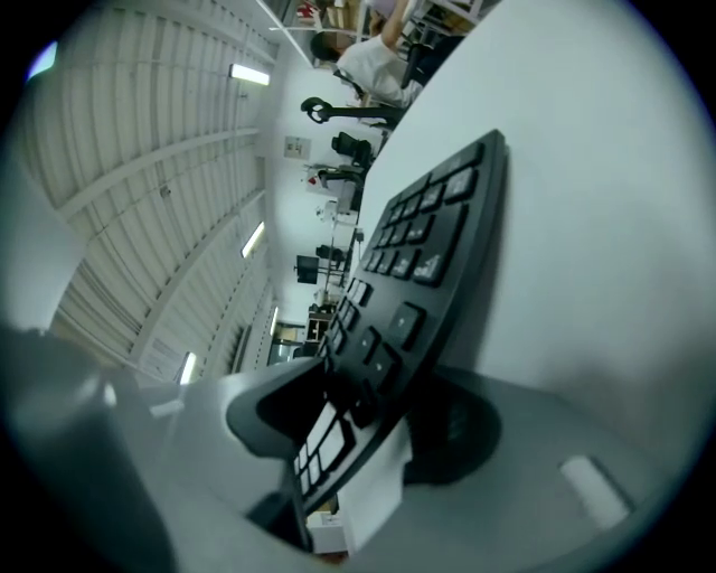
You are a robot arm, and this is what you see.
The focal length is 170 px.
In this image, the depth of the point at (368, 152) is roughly 2.48 m.
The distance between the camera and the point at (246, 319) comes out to 4.04 m.
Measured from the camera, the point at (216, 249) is 2.49 m away.
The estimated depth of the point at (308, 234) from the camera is 4.50 m.
